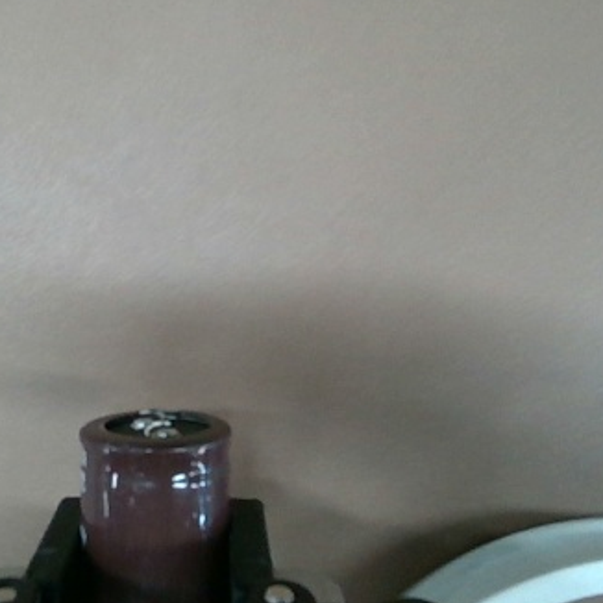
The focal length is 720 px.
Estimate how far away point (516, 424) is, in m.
0.179
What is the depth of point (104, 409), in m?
0.184
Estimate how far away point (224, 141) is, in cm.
18.3
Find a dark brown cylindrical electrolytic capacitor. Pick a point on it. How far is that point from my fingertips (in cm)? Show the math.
Where the fingertips would meet: pixel (158, 565), depth: about 16.4 cm
Dark brown cylindrical electrolytic capacitor: pixel (154, 463), depth: about 12.9 cm
Ahead = object depth - fingertip depth = 12.9 - 16.4 = -3.5 cm
Right of the fingertips: about 0.1 cm
Down from the fingertips: about -3.2 cm
Total distance = sqrt(ahead^2 + right^2 + down^2) = sqrt((-3.5)^2 + 0.1^2 + (-3.2)^2) = 4.7 cm
